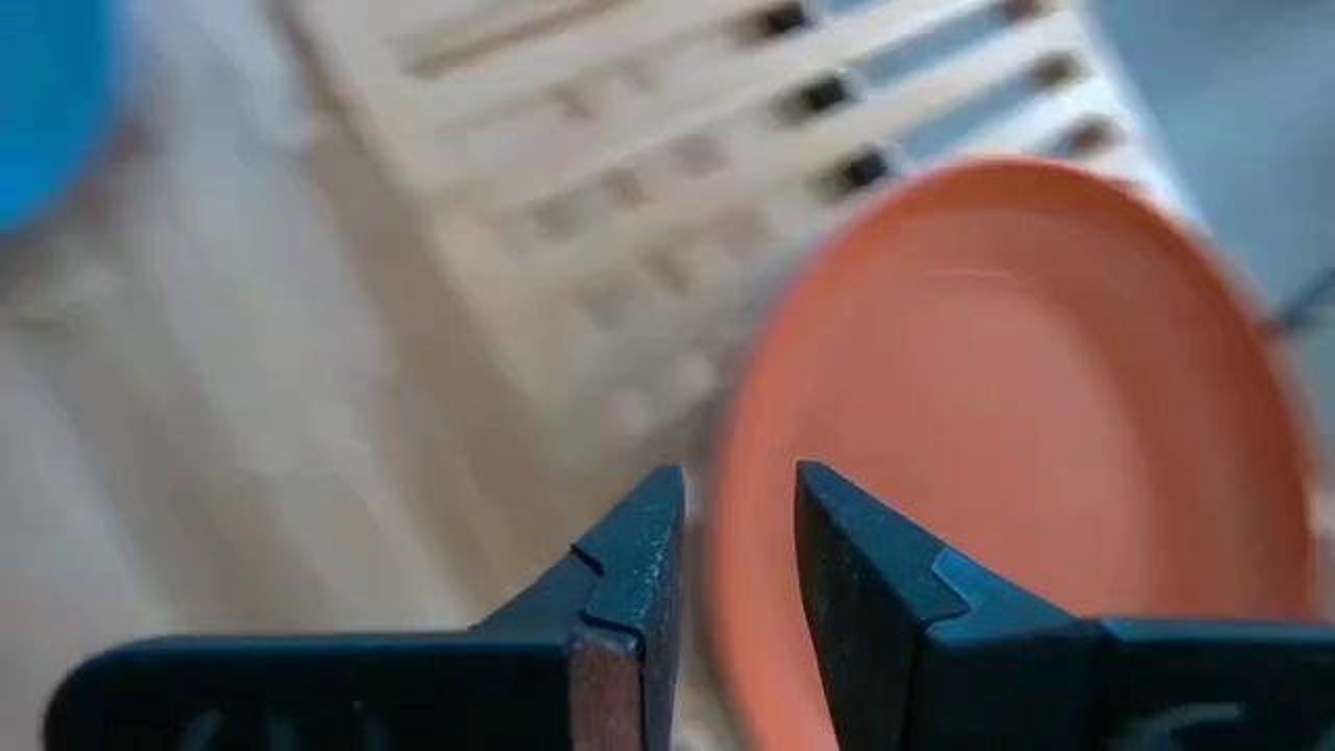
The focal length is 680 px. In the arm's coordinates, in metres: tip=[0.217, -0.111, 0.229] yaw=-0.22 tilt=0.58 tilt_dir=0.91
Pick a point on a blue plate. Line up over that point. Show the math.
Blue plate: pixel (57, 80)
Where the gripper would land: (571, 488)
Gap right in the picture ≈ -0.226 m
Gap up in the picture ≈ 0.172 m
Picture right, in the arm's axes = (cos(yaw), sin(yaw)) = (cos(-0.22), sin(-0.22)) = (0.976, -0.218)
Picture up, in the arm's axes = (-sin(yaw), cos(yaw)) = (0.218, 0.976)
Move = gap right × picture right + gap up × picture up = -0.226 × (0.976, -0.218) + 0.172 × (0.218, 0.976) = (-0.183, 0.217) m
New position = tip + move = (0.217, -0.111) + (-0.183, 0.217) = (0.034, 0.106) m
Distance to move = √((-0.183)² + 0.217²) = 0.284 m
Lined up to begin with (within 0.02 m)? 0.284 ≥ 0.02, so no
